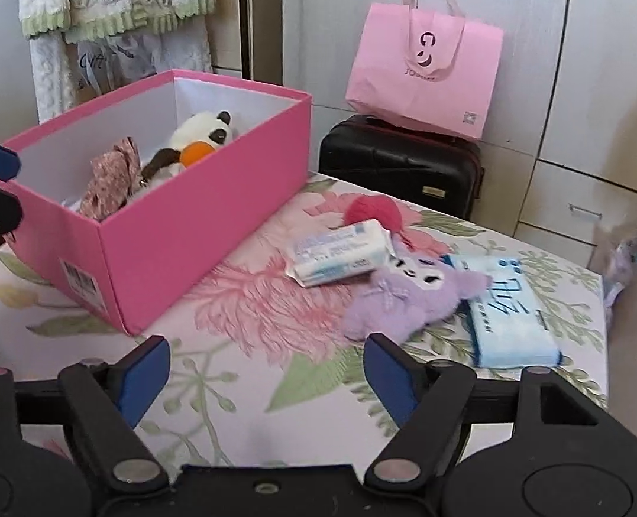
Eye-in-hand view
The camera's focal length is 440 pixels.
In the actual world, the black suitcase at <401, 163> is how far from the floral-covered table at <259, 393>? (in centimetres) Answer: Approximately 71.0 cm.
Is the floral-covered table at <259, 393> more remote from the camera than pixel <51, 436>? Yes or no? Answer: Yes
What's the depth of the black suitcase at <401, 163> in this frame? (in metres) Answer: Around 0.900 m.
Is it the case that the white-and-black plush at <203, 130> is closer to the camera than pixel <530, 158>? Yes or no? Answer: Yes
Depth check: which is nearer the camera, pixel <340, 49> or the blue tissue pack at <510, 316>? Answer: The blue tissue pack at <510, 316> is nearer the lens.
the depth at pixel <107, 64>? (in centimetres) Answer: Roughly 143.2 cm.
